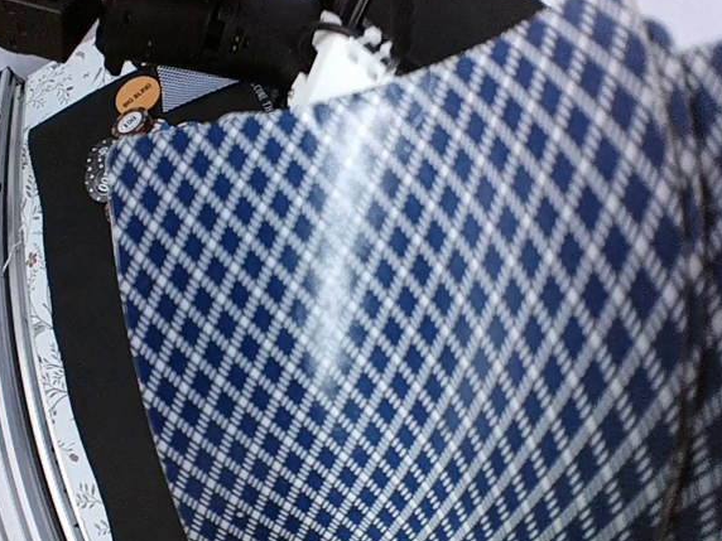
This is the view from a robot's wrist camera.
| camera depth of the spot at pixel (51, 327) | 282 mm. |
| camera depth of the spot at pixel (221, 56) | 177 mm. |
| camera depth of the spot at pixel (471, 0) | 418 mm. |
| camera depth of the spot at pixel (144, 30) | 154 mm. |
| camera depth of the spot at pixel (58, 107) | 382 mm. |
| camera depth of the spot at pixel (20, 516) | 221 mm. |
